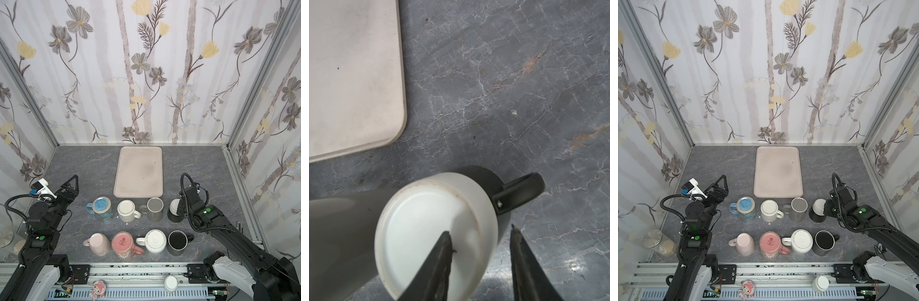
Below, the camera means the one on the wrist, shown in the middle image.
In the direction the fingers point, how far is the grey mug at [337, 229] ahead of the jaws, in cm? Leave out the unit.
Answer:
2.9
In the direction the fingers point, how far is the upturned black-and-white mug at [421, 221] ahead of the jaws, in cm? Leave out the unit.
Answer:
0.8
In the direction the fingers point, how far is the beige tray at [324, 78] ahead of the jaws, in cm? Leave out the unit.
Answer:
21.5
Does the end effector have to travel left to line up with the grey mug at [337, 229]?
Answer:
Yep
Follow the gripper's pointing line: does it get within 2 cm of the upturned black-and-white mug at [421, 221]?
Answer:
Nope
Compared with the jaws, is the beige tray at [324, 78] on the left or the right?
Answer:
left
